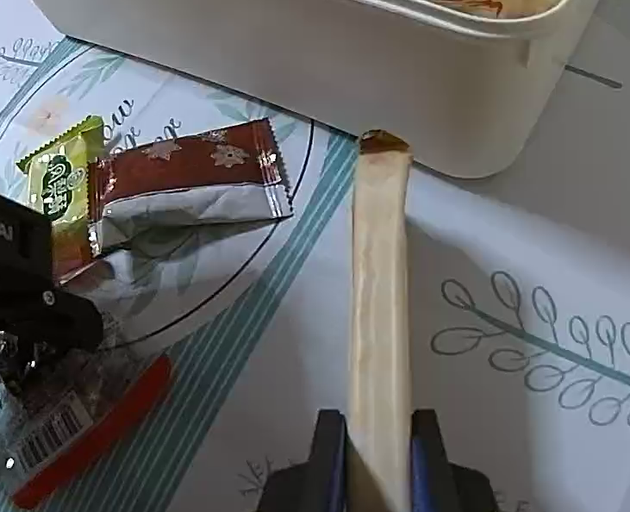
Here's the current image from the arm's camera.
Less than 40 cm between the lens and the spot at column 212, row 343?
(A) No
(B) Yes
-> B
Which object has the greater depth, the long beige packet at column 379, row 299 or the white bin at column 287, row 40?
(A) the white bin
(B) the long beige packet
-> A
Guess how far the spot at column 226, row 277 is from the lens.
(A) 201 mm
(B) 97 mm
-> A
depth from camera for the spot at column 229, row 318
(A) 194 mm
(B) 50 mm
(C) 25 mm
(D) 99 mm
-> A
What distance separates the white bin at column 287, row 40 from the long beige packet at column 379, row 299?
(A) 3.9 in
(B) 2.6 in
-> A
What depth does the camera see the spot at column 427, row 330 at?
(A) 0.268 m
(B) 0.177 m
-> B
